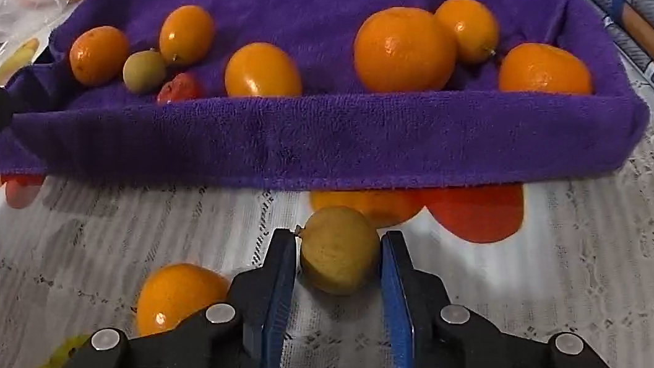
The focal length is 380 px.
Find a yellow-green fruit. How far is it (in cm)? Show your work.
Position in the image: (340, 258)
Edges: (339, 206), (339, 295)
Size in pixels = 295 - 206 = 89 px
Actual size: about 2.7 cm
Depth = focal length * actual size / size in pixels = 380 * 2.7 / 89 = 11.5 cm
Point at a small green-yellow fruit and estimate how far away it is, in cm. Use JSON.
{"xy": [143, 71], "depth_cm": 18.4}
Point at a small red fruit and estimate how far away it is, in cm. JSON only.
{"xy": [179, 88], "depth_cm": 16.1}
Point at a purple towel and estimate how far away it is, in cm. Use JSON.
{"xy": [306, 152], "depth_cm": 13.4}
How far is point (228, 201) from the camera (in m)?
0.150
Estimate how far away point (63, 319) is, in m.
0.118
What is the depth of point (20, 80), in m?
0.179
